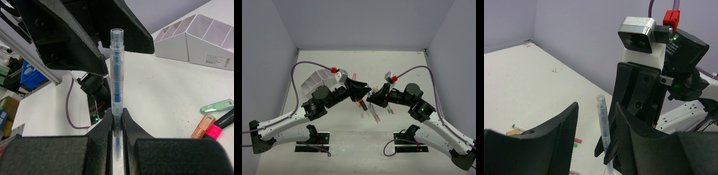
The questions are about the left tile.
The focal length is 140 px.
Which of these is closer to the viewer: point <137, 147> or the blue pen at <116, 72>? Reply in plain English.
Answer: I'd say point <137, 147>.
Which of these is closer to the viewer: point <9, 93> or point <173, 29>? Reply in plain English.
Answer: I'd say point <173, 29>.
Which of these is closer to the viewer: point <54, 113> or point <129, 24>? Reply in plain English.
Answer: I'd say point <129, 24>.
